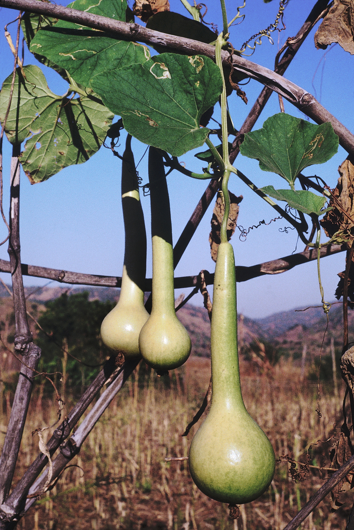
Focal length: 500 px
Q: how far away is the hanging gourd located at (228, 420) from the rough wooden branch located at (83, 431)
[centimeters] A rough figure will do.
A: About 37 cm, straight-line.
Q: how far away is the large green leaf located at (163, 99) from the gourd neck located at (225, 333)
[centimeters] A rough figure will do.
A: About 32 cm, straight-line.
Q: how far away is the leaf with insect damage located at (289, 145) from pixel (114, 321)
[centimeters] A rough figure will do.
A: About 39 cm, straight-line.
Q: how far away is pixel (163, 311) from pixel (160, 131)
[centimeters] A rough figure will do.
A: About 27 cm, straight-line.
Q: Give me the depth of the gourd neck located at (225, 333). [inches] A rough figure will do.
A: Roughly 25 in.
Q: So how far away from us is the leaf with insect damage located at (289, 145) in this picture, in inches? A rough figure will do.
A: Its depth is about 30 in.
